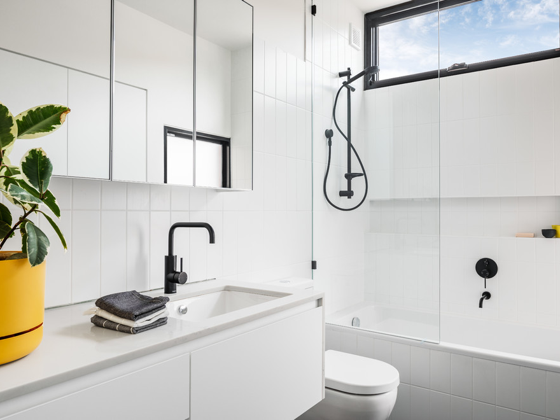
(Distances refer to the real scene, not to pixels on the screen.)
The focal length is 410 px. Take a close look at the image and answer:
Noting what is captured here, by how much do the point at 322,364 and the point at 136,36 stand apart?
4.36ft

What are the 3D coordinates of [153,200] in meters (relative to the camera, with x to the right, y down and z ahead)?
(-0.47, -0.03, 1.54)

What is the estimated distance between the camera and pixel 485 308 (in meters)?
2.77

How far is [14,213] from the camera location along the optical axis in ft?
3.76

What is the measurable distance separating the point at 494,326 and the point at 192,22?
2565 millimetres

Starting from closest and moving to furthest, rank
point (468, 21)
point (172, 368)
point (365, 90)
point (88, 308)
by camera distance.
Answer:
point (172, 368)
point (88, 308)
point (365, 90)
point (468, 21)

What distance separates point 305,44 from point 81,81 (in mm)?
1557

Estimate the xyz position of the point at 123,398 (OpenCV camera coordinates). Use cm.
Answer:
(-32, 38, 84)

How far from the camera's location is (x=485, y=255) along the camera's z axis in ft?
9.11

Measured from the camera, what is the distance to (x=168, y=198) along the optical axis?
1594mm

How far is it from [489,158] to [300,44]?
4.88 feet

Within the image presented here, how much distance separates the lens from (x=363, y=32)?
8.64 ft

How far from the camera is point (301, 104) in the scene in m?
2.41

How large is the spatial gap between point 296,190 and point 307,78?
683mm

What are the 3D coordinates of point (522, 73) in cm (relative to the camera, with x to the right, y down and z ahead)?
(160, -90, 265)

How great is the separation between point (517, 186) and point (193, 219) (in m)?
2.17

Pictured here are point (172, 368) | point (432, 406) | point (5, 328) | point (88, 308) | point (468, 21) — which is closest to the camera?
point (5, 328)

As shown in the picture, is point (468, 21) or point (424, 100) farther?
point (468, 21)

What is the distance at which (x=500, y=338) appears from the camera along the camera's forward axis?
2.64 meters

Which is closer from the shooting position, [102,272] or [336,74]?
[102,272]

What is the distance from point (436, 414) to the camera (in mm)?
1962

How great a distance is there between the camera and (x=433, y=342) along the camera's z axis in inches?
78.9
